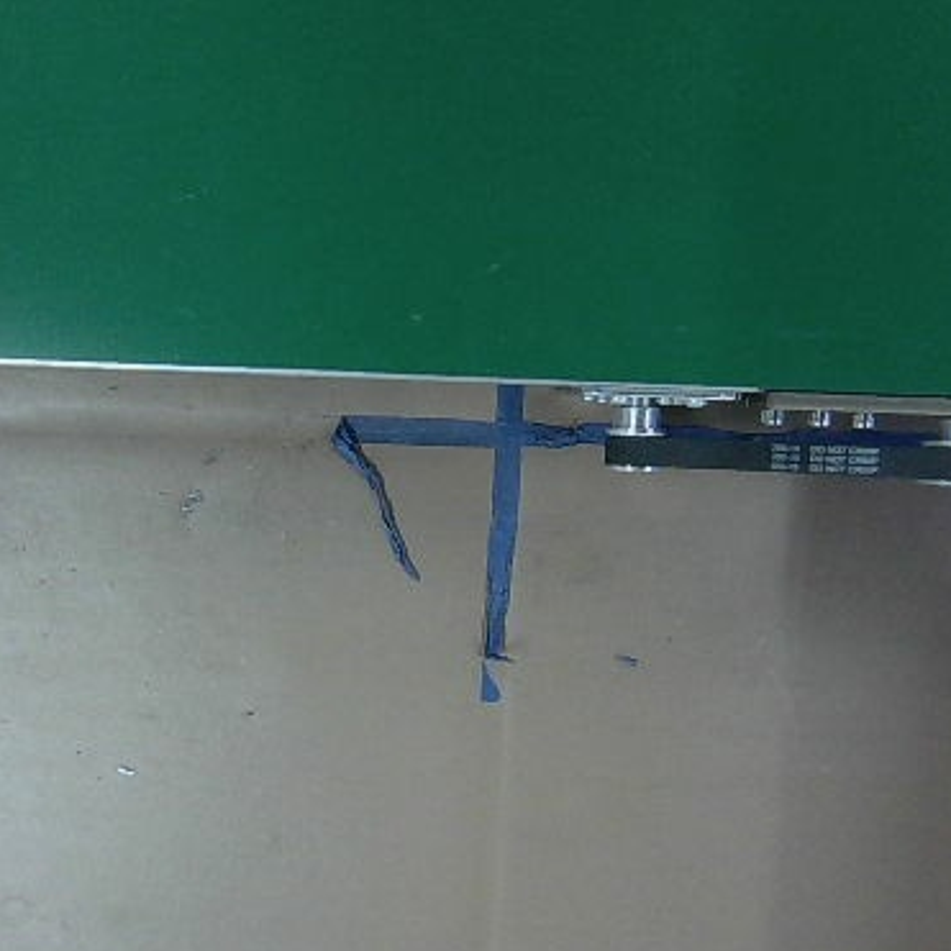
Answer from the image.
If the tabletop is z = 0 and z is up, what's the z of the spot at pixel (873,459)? ~66 mm.
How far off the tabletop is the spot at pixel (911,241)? ~69 mm.
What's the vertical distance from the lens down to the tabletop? ~447 mm.
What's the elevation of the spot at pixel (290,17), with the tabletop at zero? ~68 mm.
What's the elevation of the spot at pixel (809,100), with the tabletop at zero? ~68 mm.
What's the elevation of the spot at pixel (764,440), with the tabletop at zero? ~57 mm.
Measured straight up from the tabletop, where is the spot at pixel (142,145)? ~69 mm.
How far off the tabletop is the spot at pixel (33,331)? ~70 mm.
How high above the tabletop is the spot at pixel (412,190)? ~69 mm.
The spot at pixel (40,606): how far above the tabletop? ~0 mm.
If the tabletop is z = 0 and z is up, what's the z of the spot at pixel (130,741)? ~0 mm.
